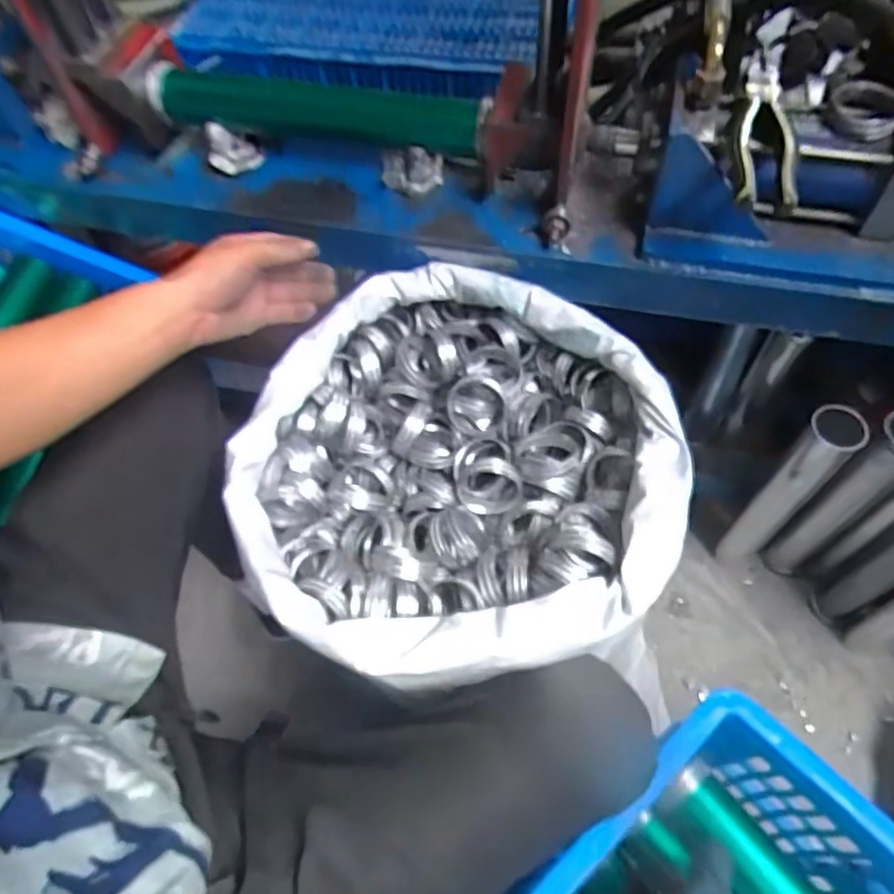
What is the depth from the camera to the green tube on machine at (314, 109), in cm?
67.5
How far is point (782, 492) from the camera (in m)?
0.818
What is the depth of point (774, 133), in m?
0.519
